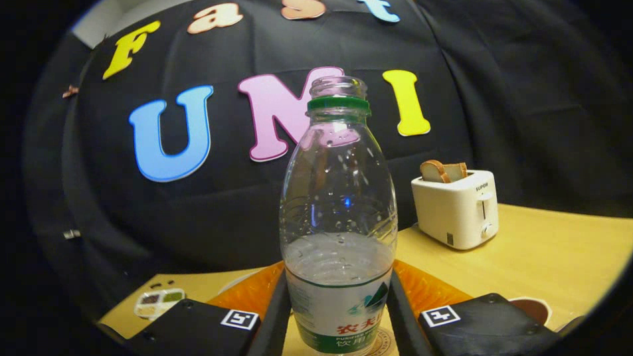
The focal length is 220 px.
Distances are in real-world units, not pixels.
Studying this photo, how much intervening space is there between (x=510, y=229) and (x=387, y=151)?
0.454m

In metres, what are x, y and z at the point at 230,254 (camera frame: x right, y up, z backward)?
(-0.265, -0.261, -0.585)

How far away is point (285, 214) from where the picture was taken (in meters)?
0.105

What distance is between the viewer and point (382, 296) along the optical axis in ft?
0.323

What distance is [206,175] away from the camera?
57.0 centimetres

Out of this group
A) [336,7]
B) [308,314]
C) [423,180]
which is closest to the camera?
[308,314]

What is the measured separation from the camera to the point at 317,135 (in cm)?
10.2

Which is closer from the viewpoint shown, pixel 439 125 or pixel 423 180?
pixel 423 180

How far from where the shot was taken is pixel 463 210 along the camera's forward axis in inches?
12.99

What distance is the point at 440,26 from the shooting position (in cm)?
70.3

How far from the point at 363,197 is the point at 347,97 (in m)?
0.054

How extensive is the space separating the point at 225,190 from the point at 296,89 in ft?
1.321

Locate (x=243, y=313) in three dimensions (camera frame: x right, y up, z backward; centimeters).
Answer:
(-3.4, -6.7, -7.3)

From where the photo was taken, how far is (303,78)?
24.46 inches

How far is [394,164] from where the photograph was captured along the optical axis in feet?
2.171

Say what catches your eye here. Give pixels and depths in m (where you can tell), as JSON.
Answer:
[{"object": "white toaster", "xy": [457, 209], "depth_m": 0.338}, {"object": "brown cup", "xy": [534, 307]}, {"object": "round coaster", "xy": [368, 352]}, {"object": "small dish", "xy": [158, 302]}, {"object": "orange mat", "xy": [424, 289], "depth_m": 0.090}, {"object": "bottle", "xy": [338, 216], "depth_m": 0.093}]

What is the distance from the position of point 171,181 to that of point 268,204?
0.313 meters

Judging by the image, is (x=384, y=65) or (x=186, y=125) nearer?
(x=186, y=125)
